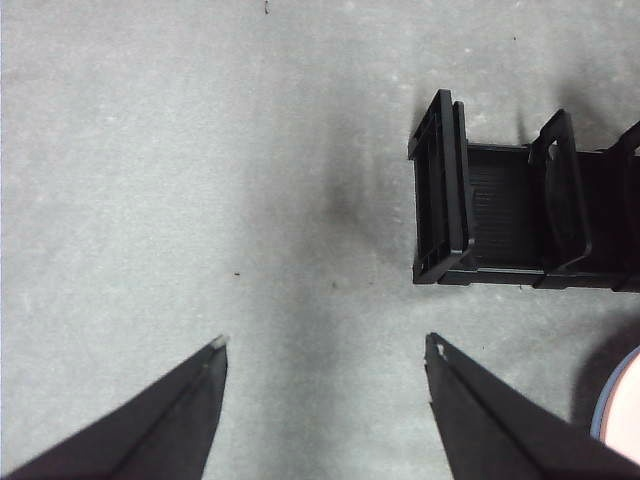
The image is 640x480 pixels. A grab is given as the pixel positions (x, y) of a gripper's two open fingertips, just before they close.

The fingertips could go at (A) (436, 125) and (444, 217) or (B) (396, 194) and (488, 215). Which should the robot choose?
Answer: B

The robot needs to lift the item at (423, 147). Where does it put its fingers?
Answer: [[404, 188], [476, 181]]

